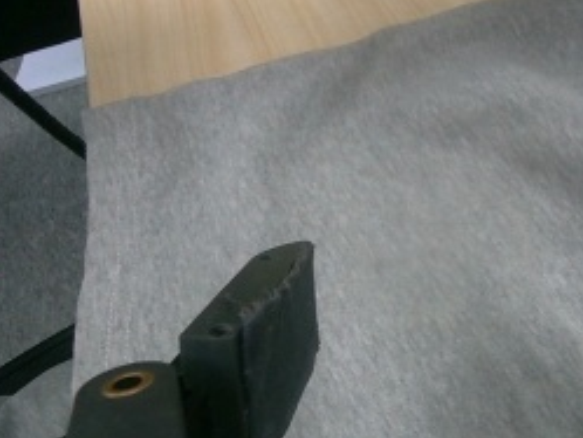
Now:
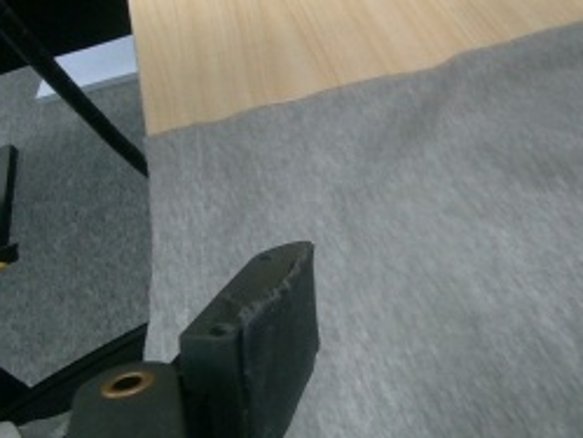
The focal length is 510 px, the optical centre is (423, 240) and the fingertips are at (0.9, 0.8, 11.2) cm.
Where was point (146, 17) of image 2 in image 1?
[93, 0]
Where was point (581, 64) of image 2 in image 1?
[492, 36]
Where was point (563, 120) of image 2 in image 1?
[466, 86]
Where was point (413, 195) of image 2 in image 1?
[332, 159]
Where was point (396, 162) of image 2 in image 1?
[318, 129]
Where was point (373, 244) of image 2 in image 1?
[293, 205]
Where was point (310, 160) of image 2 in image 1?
[238, 129]
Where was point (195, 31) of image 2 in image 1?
[140, 12]
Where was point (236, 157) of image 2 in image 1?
[170, 128]
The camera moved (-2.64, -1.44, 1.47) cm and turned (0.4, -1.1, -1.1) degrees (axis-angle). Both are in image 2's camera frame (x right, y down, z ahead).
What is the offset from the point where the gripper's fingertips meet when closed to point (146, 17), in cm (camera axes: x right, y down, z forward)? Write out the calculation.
Match in image 1: (93, 0)
Lens distortion: small
With the camera's turn undone = (93, 0) rotated by (-0.4, 1.1, 1.1) degrees = (112, 1)
Parallax in x = 112 - 146 = -34 px
Pixels from centre = 112 - 423 = -311 px
Depth = (focal length * move right - pixels from centre * move ahead) / parallax = (510 * (-2.64) - (-311) * 1.47) / (-34) = (-1346.4 - (-457.17)) / (-34) = -889.23 / (-34) = 26.2 cm
Right of the camera: about -14.4 cm
Down from the camera: about -11.6 cm
From the fingertips = (right, down, depth) - fingertips = (-14.4, -11.6, 26.2) - (0.9, 0.8, 11.2) = (-15.3, -12.4, 15.0) cm
Between the fingers? no
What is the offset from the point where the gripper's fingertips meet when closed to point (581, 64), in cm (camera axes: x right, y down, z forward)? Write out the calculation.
Match in image 1: (492, 36)
Lens distortion: small
With the camera's turn undone = (492, 36) rotated by (-0.4, 1.1, 1.1) degrees = (506, 41)
Parallax in x = 506 - 581 = -75 px
Pixels from centre = 506 - 423 = 83 px
Depth = (focal length * move right - pixels from centre * move ahead) / parallax = (510 * (-2.64) - 83 * 1.47) / (-75) = (-1346.4 - 122.01) / (-75) = -1468.41 / (-75) = 19.6 cm
Right of the camera = (x - centre x) * depth / focal length = (581 - 423) * 19.6 / 510 = 6.1 cm
Down from the camera = (y - centre y) * depth / focal length = (64 - 240) * 19.6 / 510 = -6.8 cm
From the fingertips = (right, down, depth) - fingertips = (6.1, -6.8, 19.6) - (0.9, 0.8, 11.2) = (5.2, -7.6, 8.4) cm
Between the fingers? no
